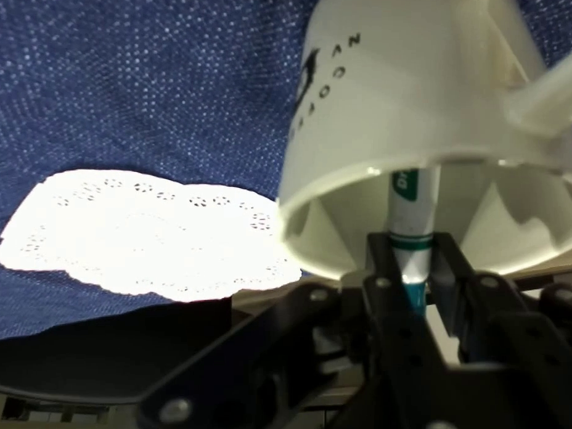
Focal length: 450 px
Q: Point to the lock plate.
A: no lock plate visible
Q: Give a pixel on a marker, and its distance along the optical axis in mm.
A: 413,213, 149 mm
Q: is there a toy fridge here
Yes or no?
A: no
